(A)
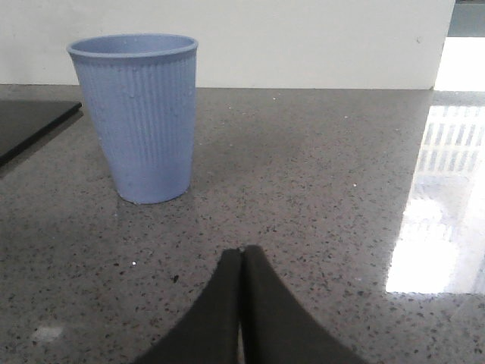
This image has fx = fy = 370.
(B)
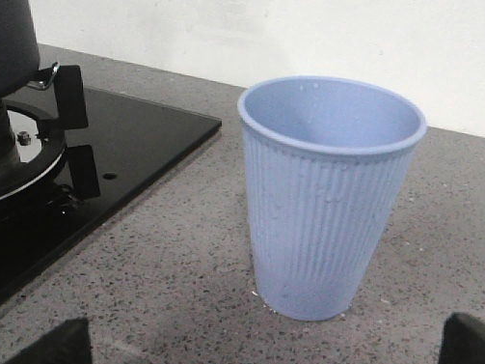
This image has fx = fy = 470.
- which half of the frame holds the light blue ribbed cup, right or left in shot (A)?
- left
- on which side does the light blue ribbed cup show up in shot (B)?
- right
